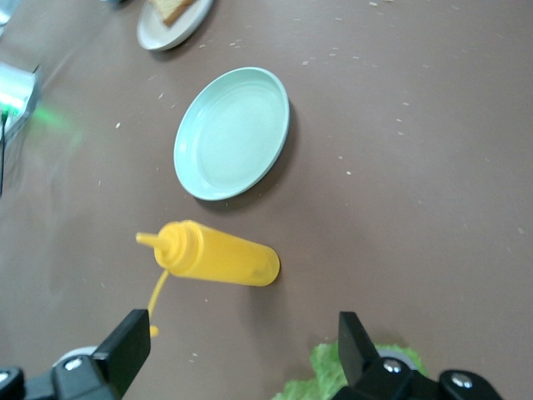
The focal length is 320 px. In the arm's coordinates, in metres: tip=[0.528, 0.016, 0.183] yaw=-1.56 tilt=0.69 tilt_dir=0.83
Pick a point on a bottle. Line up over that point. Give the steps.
Bottle: at (189, 249)
Spot straight below the gripper: (355, 314)
Offset right in the picture ≈ -0.085 m
Offset up in the picture ≈ 0.051 m
Picture right, in the arm's axes = (cos(yaw), sin(yaw)) = (cos(-1.56), sin(-1.56)) = (0.011, -1.000)
Picture up, in the arm's axes = (-sin(yaw), cos(yaw)) = (1.000, 0.011)
Move = offset right · picture right + offset up · picture up = -0.085 · (0.011, -1.000) + 0.051 · (1.000, 0.011) = (0.050, 0.086) m
Goal = tip + move = (0.528, 0.016) + (0.050, 0.086) = (0.578, 0.102) m
Distance to move = √(0.050² + 0.086²) = 0.099 m
Lined up already (within 0.02 m)? 0.099 ≥ 0.02, so no
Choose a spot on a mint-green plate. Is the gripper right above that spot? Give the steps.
Mint-green plate: at (234, 127)
Spot straight below the gripper: (355, 314)
Offset right in the picture ≈ -0.150 m
Offset up in the picture ≈ 0.259 m
Picture right, in the arm's axes = (cos(yaw), sin(yaw)) = (cos(-1.56), sin(-1.56)) = (0.011, -1.000)
Picture up, in the arm's axes = (-sin(yaw), cos(yaw)) = (1.000, 0.011)
Move = offset right · picture right + offset up · picture up = -0.150 · (0.011, -1.000) + 0.259 · (1.000, 0.011) = (0.257, 0.153) m
Goal = tip + move = (0.528, 0.016) + (0.257, 0.153) = (0.785, 0.169) m
Distance to move = √(0.257² + 0.153²) = 0.299 m
Lined up (within 0.02 m)? 0.299 ≥ 0.02, so no
